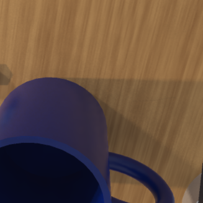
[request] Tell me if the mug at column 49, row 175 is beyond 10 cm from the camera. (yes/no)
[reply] Yes
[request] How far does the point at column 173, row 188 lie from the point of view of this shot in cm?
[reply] 25.7 cm
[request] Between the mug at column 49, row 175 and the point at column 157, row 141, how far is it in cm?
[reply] 7.1 cm
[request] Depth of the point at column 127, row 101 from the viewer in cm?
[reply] 23.5 cm
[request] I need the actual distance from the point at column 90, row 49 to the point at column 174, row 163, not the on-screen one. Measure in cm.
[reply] 9.0 cm
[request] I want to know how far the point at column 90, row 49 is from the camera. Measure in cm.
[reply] 22.3 cm
